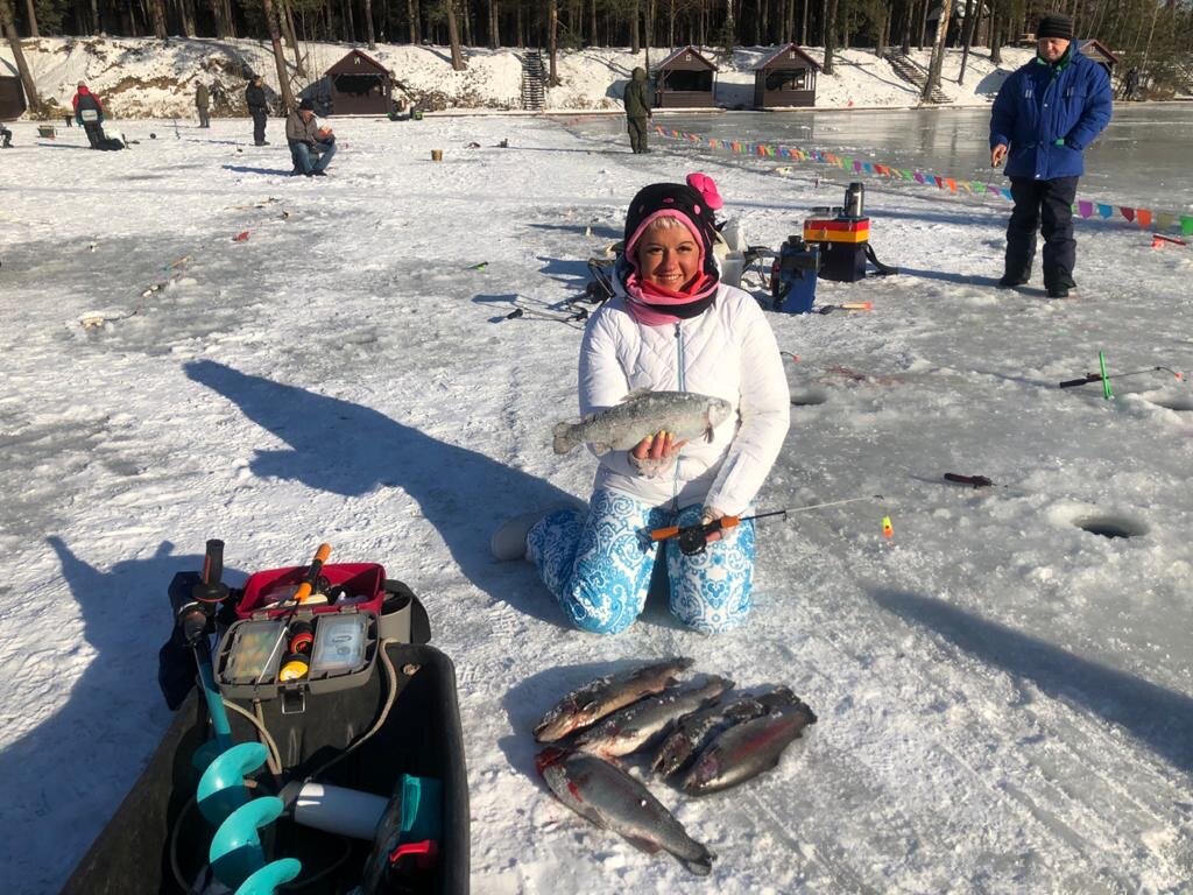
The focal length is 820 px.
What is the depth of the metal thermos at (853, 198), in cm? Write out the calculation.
Edge pixels: (855, 182), (852, 218)
Real size across the line of sight ≈ 34.6 cm
Apparent size = √((855 − 852)² + (218 − 182)²) = 36 px
Depth = focal length × real size ÷ apparent size = 820 × 34.6 ÷ 36 = 788.1 cm
